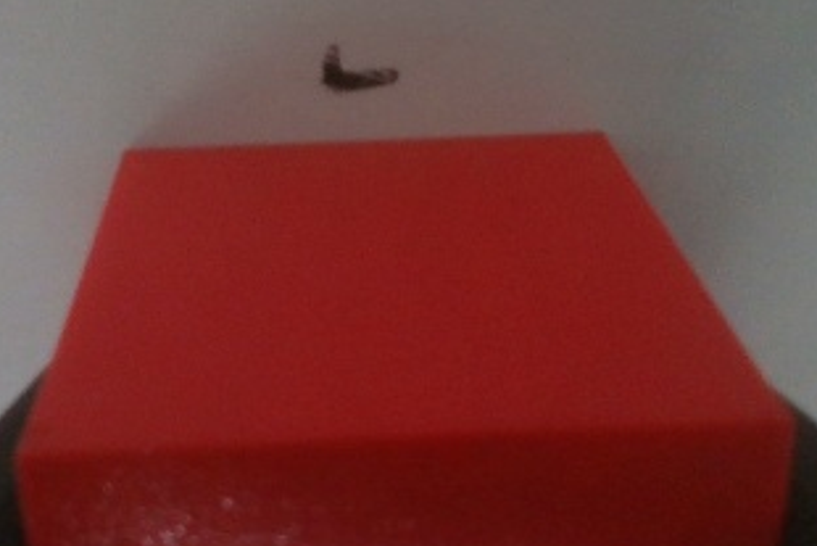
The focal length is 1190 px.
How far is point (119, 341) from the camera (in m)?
0.088
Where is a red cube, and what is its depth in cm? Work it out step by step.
Pixel: (404, 394)
Edges: (48, 372), (754, 367)
Span in pixels = √((754 − 48)² + (372 − 367)²) = 706 px
True span ≈ 5.0 cm
Distance = focal length × true span ÷ span in pixels = 1190 × 5.0 ÷ 706 = 8.4 cm
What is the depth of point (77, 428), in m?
0.078
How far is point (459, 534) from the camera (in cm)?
8.0
